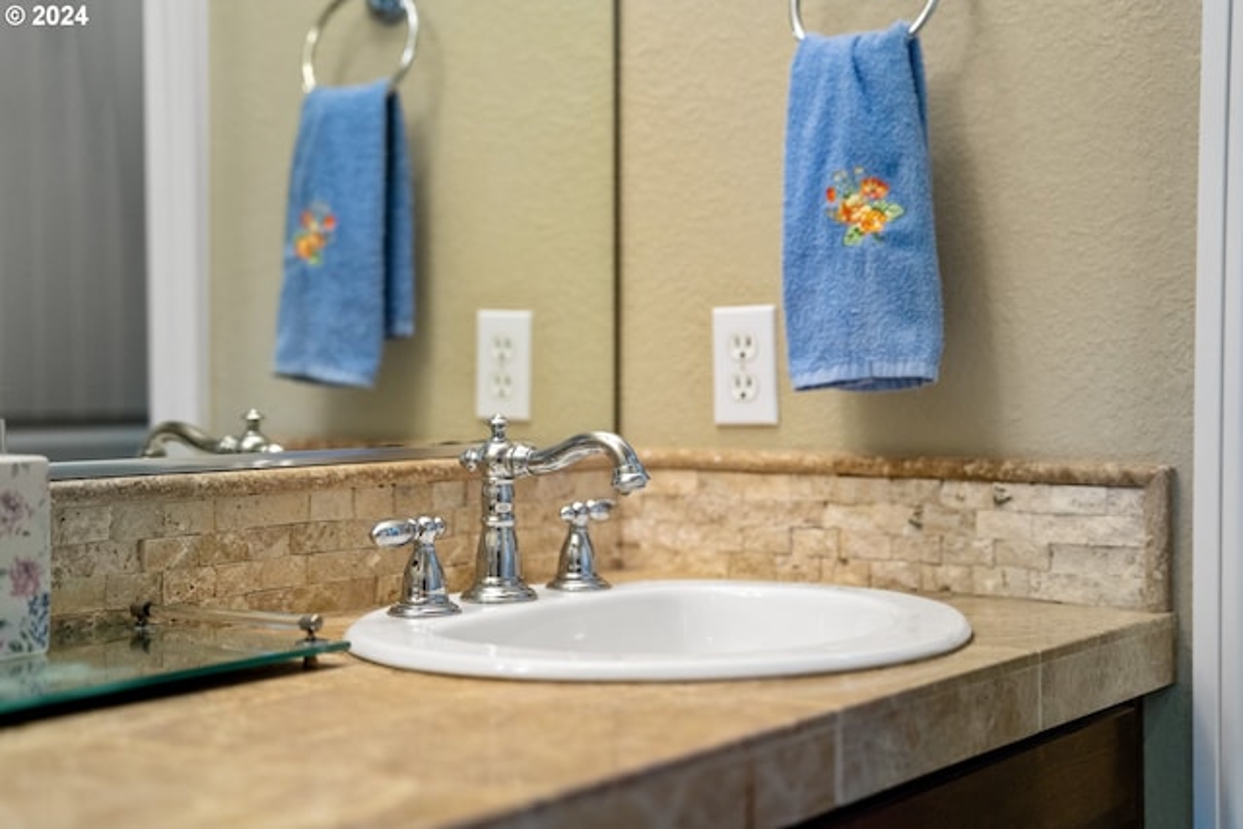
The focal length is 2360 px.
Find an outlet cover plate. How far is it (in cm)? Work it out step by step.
Location: (744, 365)
Opposite edges: (744, 305), (744, 424)
Size in the image = 424 - 305 = 119 px
True size ≈ 11.3 cm
Distance from the camera = focal length · true size / size in the image = 2360 · 11.3 / 119 = 224.1 cm
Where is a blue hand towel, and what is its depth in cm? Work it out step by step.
Location: (861, 218)
Opposite edges: (857, 35), (865, 389)
Size in the image = √((865 - 857)² + (389 - 35)²) = 354 px
True size ≈ 30.9 cm
Distance from the camera = focal length · true size / size in the image = 2360 · 30.9 / 354 = 206.0 cm
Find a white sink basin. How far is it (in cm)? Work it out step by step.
Location: (667, 633)
Opposite edges: (352, 645), (970, 628)
Size in the image = √((970 - 352)² + (645 - 628)²) = 618 px
True size ≈ 51.5 cm
Distance from the camera = focal length · true size / size in the image = 2360 · 51.5 / 618 = 196.7 cm
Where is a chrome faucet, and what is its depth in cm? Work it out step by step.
Location: (502, 505)
Opposite edges: (463, 598), (589, 431)
Size in the image = √((589 - 463)² + (598 - 431)²) = 209 px
True size ≈ 17.7 cm
Distance from the camera = focal length · true size / size in the image = 2360 · 17.7 / 209 = 199.9 cm
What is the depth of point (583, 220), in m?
2.34
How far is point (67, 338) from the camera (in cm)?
182.7
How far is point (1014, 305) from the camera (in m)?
2.08
